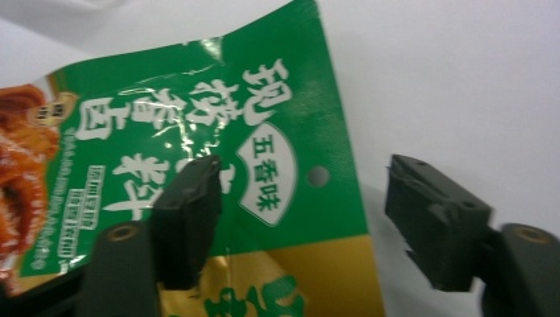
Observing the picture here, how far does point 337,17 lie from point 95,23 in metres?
0.158

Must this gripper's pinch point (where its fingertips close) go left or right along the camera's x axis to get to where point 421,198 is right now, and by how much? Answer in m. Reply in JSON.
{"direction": "right", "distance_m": 0.028}

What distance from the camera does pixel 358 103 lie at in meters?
0.138

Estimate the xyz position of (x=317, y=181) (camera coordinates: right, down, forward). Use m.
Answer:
(0.013, 0.008, 0.100)

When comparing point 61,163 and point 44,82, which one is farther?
point 44,82

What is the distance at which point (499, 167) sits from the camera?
11.9 centimetres

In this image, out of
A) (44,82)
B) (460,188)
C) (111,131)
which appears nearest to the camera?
(460,188)

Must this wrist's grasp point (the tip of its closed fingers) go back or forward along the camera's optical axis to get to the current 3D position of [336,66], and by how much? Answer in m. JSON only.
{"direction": "forward", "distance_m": 0.035}

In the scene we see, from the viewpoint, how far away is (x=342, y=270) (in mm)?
87

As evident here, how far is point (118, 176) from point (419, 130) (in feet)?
0.433

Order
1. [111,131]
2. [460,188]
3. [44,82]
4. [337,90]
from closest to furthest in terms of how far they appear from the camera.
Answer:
1. [460,188]
2. [337,90]
3. [111,131]
4. [44,82]

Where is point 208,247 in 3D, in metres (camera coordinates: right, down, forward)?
(-0.020, 0.025, 0.079)

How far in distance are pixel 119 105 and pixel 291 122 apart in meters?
0.082

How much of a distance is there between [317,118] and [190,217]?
6.0 cm

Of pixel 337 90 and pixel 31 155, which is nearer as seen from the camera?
pixel 337 90

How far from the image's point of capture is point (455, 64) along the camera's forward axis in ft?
0.457

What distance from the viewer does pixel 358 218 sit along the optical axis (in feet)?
0.295

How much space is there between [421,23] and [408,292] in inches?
5.24

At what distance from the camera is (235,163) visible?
116 millimetres

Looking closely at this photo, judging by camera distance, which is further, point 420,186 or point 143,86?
point 143,86

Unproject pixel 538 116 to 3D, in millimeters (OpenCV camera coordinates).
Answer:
(113, -18, 124)

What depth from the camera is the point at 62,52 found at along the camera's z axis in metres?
0.184

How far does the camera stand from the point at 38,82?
0.498ft

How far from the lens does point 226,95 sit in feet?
0.421

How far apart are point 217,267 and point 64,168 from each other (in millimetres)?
82

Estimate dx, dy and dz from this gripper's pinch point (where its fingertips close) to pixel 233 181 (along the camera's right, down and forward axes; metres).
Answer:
(-0.027, 0.003, 0.002)

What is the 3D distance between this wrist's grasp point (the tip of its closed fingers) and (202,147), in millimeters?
44
